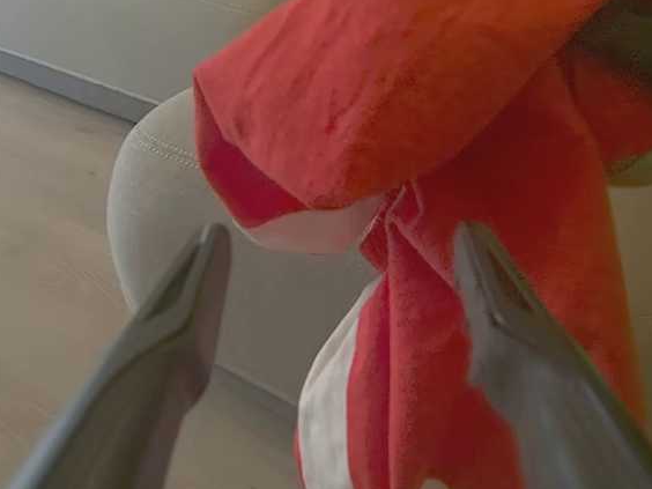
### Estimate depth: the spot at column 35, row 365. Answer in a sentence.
Relative to the camera, the spot at column 35, row 365 sits at a depth of 759 millimetres.

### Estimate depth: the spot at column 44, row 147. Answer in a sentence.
Relative to the camera, the spot at column 44, row 147 sits at a depth of 1167 millimetres.

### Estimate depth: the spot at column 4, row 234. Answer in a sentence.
Relative to the camera, the spot at column 4, row 234 sits at a depth of 950 millimetres.

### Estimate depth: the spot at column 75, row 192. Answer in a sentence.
Relative to the camera, the spot at column 75, row 192 sits at a depth of 1054 millimetres.

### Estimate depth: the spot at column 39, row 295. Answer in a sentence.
Relative to the camera, the spot at column 39, row 295 sits at a depth of 854 millimetres.

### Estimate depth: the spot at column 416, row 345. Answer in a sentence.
Relative to the camera, the spot at column 416, row 345 sits at a depth of 163 millimetres.

